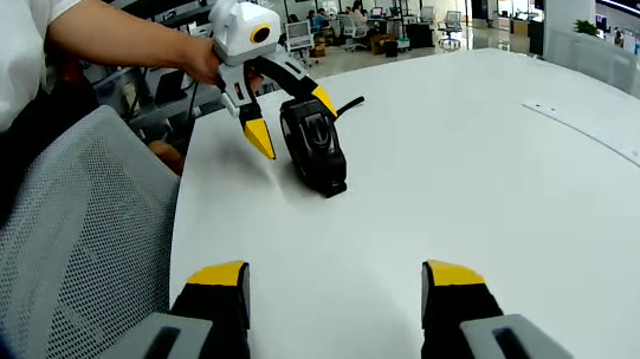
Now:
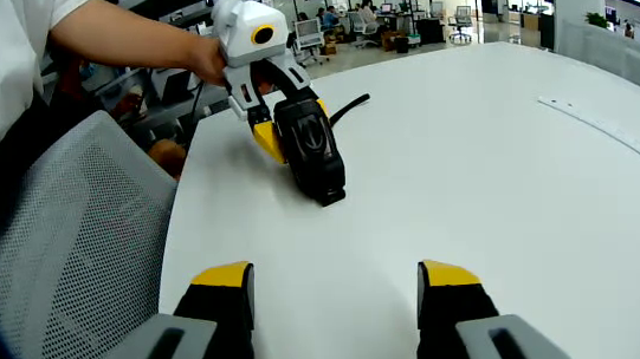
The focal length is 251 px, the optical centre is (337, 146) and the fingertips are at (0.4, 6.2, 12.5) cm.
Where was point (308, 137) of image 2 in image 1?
[315, 134]
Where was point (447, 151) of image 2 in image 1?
[439, 150]
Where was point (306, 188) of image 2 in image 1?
[311, 181]
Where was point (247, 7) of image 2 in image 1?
[245, 8]
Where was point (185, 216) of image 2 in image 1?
[190, 211]
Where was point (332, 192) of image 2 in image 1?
[336, 184]
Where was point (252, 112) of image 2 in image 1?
[244, 110]
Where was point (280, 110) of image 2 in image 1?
[289, 109]
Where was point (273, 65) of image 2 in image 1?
[271, 62]
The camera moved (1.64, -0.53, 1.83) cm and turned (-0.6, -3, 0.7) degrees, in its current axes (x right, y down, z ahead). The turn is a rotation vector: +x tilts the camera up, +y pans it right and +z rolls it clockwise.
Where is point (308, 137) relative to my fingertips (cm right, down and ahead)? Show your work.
In image 1: (315, 134)
Lens distortion: small
Corrected for the turn = (315, 134) rotated by (0.6, 3, -0.7) degrees = (328, 132)
Disparity in x = 328 − 308 = 20 px
Pixels from centre = 328 − 337 = -9 px
Depth = (focal length × move right − pixels from centre × move ahead) ÷ disparity = (251 × 1.64 − (-9) × 1.83) ÷ 20 = (411.64 − (-16.47)) ÷ 20 = 428.11 ÷ 20 = 21.4 cm
Right of the camera = (x − centre x) × depth ÷ focal length = (308 − 337) × 21.4 ÷ 251 = -2.5 cm
Down from the camera = (y − centre y) × depth ÷ focal length = (137 − 146) × 21.4 ÷ 251 = -0.8 cm
Offset = (right, down, depth) − fingertips = (-2.5, -0.8, 21.4) − (0.4, 6.2, 12.5) = (-2.9, -7.0, 8.9) cm
If I closed now, would that point be between the fingertips? no
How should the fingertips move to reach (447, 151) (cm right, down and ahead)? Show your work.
In image 1: (439, 150)
Lens distortion: small
Corrected for the turn = (439, 150) rotated by (0.6, 3, -0.7) degrees = (455, 146)
Disparity in x = 455 − 447 = 8 px, too small to triangulate
Estimated depth ≈ 26.1 cm
Right of the camera ≈ 12.3 cm
Down from the camera ≈ 0.6 cm
Offset = (right, down, depth) − fingertips = (12.3, 0.6, 26.1) − (0.4, 6.2, 12.5) = (11.9, -5.6, 13.6) cm
If I closed now, would that point be between the fingertips? no
